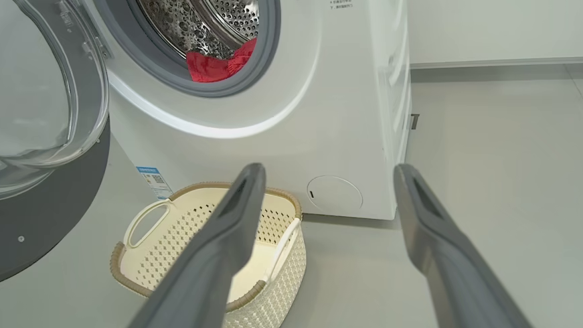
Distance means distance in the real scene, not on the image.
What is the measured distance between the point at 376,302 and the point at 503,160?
0.412 metres

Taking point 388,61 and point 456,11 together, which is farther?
point 456,11

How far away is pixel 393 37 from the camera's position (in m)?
0.526

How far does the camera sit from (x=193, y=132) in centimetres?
60.9

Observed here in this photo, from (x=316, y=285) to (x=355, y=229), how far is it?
0.416 ft

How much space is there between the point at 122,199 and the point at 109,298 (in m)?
0.317

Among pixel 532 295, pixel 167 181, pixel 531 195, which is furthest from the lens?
pixel 167 181

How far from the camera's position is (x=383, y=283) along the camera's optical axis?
1.708ft

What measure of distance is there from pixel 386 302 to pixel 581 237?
1.070 ft

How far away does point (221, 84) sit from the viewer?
1.752 feet

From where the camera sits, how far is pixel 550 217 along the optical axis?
0.531 m

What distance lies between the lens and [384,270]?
537 millimetres

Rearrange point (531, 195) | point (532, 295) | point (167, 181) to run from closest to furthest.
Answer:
point (532, 295) < point (531, 195) < point (167, 181)

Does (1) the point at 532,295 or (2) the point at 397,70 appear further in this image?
(2) the point at 397,70

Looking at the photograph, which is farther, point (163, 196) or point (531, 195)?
point (163, 196)

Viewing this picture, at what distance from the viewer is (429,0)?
32.15 inches

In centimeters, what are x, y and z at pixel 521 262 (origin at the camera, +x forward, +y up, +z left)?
(48.6, -15.0, -34.9)

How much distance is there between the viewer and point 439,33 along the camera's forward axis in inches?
33.96

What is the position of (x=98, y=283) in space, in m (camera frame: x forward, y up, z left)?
(0.678, -0.231, 0.375)

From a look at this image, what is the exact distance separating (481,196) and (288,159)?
37.0 centimetres

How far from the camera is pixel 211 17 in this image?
1.979ft

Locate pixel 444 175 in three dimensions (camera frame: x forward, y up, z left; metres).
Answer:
(0.671, -0.025, -0.315)

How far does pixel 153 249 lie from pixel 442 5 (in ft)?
2.852
